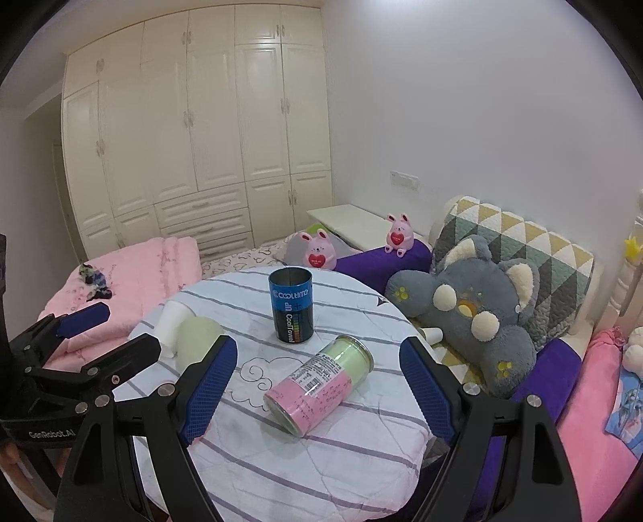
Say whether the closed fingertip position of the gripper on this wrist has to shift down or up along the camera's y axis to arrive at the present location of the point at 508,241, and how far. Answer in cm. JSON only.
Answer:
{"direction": "up", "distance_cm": 15.6}

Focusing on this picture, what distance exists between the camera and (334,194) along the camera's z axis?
2215 mm

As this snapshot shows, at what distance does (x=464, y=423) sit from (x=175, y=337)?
1.345ft

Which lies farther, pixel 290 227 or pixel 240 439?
pixel 290 227

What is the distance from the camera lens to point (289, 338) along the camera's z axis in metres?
0.384

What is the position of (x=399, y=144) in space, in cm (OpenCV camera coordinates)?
(49.3, -78.6, 128.0)

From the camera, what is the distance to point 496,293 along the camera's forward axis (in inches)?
24.26

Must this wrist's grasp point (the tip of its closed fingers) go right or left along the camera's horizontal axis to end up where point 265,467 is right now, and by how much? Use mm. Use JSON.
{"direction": "left", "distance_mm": 60}

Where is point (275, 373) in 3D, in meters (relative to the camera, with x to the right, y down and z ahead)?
(-0.062, 0.144, 0.342)

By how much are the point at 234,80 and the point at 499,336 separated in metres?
2.284

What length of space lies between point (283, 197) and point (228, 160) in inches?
23.34

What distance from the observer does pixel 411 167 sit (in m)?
1.267

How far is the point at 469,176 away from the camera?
93.0 cm

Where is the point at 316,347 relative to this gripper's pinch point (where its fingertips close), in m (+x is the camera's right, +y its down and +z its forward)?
(-0.002, 0.078, 0.254)

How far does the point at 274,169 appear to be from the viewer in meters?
1.948

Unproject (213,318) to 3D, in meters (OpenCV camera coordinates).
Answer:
(-0.203, 0.085, 0.455)

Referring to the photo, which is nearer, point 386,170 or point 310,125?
point 386,170

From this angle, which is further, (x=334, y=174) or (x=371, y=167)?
(x=334, y=174)

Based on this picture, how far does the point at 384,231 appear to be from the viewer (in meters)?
1.463

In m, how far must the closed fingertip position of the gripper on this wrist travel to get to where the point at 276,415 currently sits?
0.188

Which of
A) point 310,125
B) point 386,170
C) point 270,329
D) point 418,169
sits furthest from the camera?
point 310,125

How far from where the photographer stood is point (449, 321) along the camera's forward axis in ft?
2.399

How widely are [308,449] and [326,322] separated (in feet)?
0.760

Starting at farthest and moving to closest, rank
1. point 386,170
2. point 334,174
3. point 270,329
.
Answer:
point 334,174 → point 386,170 → point 270,329

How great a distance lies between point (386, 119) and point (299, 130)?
854 mm

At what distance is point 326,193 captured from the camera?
2239mm

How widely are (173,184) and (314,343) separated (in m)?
1.891
